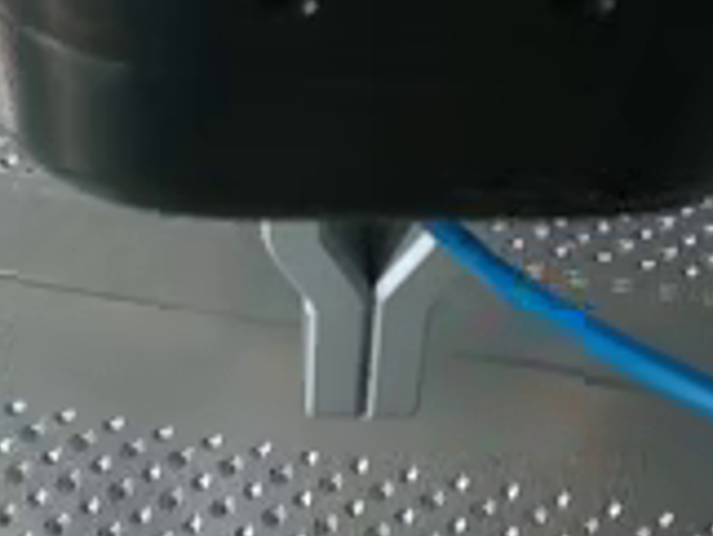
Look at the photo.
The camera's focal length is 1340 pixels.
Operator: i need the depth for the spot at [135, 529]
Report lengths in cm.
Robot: That's 49.8 centimeters.
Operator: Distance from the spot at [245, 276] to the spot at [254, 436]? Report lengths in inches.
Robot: The distance is about 3.4 inches.
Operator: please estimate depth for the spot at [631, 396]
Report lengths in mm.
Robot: Approximately 576 millimeters.
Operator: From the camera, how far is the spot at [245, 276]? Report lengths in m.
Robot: 0.594 meters, roughly.
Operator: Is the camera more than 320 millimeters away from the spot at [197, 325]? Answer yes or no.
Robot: Yes
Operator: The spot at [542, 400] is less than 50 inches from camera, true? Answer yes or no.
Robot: Yes
